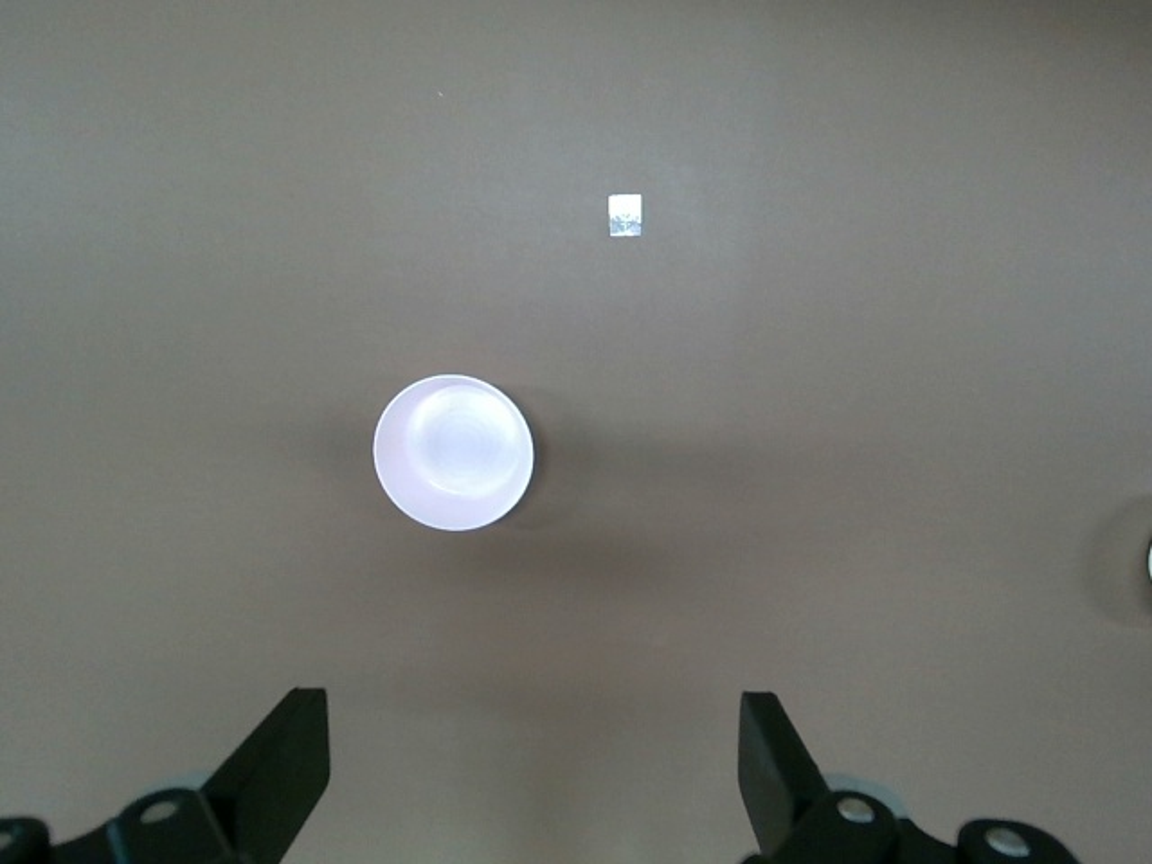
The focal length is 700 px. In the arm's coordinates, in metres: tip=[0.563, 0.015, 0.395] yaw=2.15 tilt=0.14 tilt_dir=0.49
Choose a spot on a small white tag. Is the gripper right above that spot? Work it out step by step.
Small white tag: pixel (623, 216)
Spot straight below the gripper: (574, 404)
Error right in the picture ~ 0.042 m
Error up in the picture ~ 0.145 m
Picture right, in the arm's axes = (cos(yaw), sin(yaw)) = (cos(2.15), sin(2.15)) = (-0.547, 0.837)
Picture up, in the arm's axes = (-sin(yaw), cos(yaw)) = (-0.837, -0.547)
Move = error right * picture right + error up * picture up = 0.042 * (-0.547, 0.837) + 0.145 * (-0.837, -0.547) = (-0.144, -0.044) m
New position = tip + move = (0.563, 0.015) + (-0.144, -0.044) = (0.419, -0.029) m
Distance to move = sqrt((-0.144)**2 + (-0.044)**2) = 0.151 m
Lined up (within 0.02 m)? 0.151 >= 0.02, so no
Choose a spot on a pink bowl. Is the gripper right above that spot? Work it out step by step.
Pink bowl: pixel (454, 452)
Spot straight below the gripper: (574, 404)
Error right in the picture ~ -0.098 m
Error up in the picture ~ -0.037 m
Picture right, in the arm's axes = (cos(yaw), sin(yaw)) = (cos(2.15), sin(2.15)) = (-0.547, 0.837)
Picture up, in the arm's axes = (-sin(yaw), cos(yaw)) = (-0.837, -0.547)
Move = error right * picture right + error up * picture up = -0.098 * (-0.547, 0.837) + (-0.037) * (-0.837, -0.547) = (0.085, -0.062) m
New position = tip + move = (0.563, 0.015) + (0.085, -0.062) = (0.648, -0.047) m
Distance to move = sqrt(0.085**2 + (-0.062)**2) = 0.105 m
Lined up (within 0.02 m)? 0.105 >= 0.02, so no
